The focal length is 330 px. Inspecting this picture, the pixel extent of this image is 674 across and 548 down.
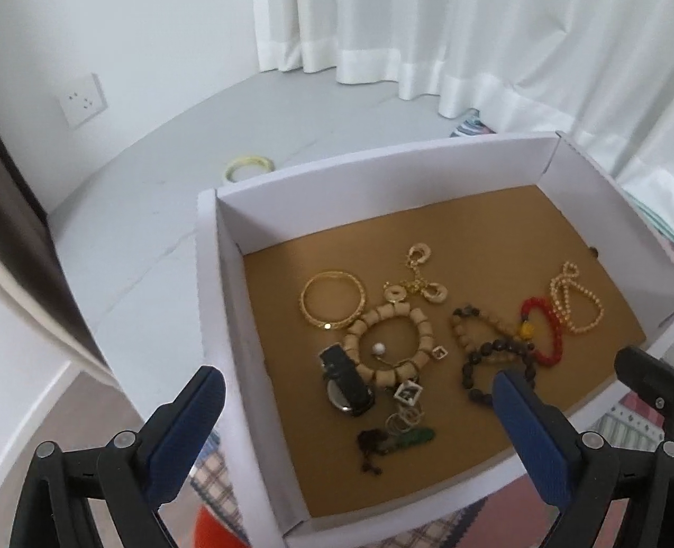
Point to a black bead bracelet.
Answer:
(499,364)

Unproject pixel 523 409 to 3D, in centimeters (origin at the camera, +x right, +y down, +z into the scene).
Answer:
(5.5, 4.0, 7.9)

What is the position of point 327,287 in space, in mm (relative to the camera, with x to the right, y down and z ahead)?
(-10, 14, 341)

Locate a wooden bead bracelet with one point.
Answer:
(391, 345)

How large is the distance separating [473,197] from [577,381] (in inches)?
10.82

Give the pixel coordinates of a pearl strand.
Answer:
(576,303)

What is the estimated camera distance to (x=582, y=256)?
1.147ft

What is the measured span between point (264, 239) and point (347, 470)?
0.254 metres

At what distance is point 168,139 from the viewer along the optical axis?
57.2 cm

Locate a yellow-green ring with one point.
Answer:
[248,168]

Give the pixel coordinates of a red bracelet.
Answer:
(544, 332)

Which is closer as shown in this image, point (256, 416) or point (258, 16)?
point (256, 416)

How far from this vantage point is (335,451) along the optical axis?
9.73 inches

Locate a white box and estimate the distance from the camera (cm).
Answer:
(211, 297), 22.4 cm

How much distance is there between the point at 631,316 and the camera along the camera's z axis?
0.293 m

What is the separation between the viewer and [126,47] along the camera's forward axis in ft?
1.425

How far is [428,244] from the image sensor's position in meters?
0.368

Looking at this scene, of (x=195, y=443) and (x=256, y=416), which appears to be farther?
(x=256, y=416)

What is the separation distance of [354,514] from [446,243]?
0.301 m

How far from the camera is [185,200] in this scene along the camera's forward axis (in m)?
0.450

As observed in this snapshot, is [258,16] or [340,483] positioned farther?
[258,16]

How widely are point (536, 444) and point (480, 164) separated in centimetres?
37.2

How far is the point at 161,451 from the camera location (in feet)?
0.214
